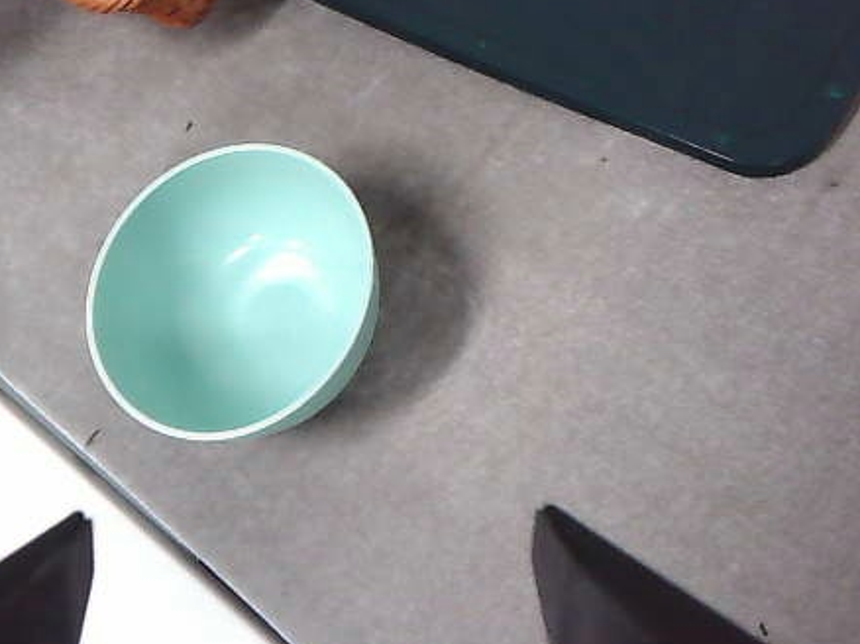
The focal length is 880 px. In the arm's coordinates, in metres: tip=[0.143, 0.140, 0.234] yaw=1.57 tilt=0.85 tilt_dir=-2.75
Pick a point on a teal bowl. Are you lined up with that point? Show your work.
Teal bowl: at (232, 293)
Where the gripper would land, going straight down: (555, 636)
Error right in the image: about -0.122 m
Error up in the image: about 0.143 m
Image right, in the arm's axes = (cos(yaw), sin(yaw)) = (cos(1.57), sin(1.57)) = (0.001, 1.000)
Image up, in the arm's axes = (-sin(yaw), cos(yaw)) = (-1.000, 0.001)
Move = error right * image right + error up * image up = -0.122 * (0.001, 1.000) + 0.143 * (-1.000, 0.001) = (-0.143, -0.122) m
Goal = tip + move = (0.143, 0.140) + (-0.143, -0.122) = (0.000, 0.018) m
Length of the move = sqrt((-0.143)^2 + (-0.122)^2) = 0.188 m
Lined up (within 0.02 m)? 0.188 >= 0.02, so no
